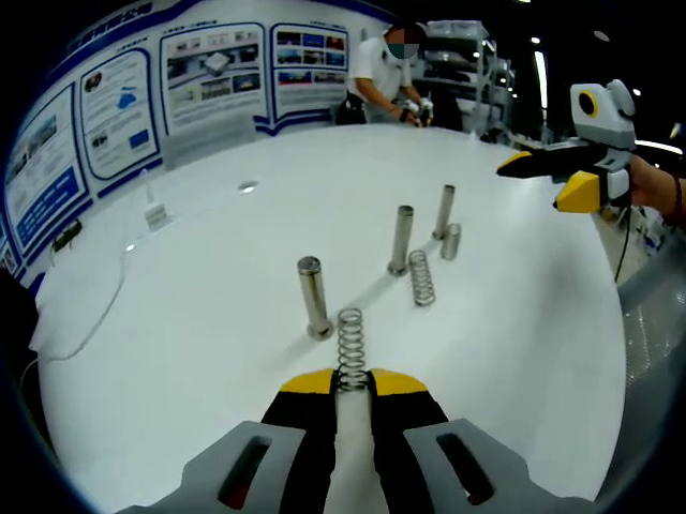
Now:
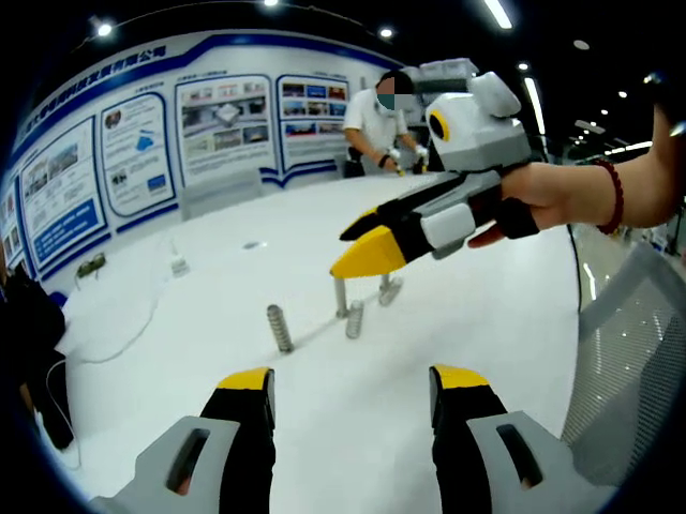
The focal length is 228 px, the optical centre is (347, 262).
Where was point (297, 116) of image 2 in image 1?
[291, 64]
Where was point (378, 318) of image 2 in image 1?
[446, 276]
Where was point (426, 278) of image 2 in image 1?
[480, 229]
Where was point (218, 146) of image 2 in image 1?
[205, 95]
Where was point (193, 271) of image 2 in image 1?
[175, 221]
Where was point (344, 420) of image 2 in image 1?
hidden
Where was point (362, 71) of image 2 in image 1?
[362, 22]
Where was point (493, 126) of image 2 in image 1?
moved
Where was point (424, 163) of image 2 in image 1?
[430, 116]
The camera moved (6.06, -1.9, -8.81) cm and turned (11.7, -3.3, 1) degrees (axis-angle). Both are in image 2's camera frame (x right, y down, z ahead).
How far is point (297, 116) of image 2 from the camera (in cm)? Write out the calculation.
Match in image 1: (291, 64)
Lens distortion: too large to triangulate
Depth ≈ 201.4 cm
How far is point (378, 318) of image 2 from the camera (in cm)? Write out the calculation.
Match in image 1: (446, 276)
Lens distortion: too large to triangulate
Depth ≈ 26.2 cm
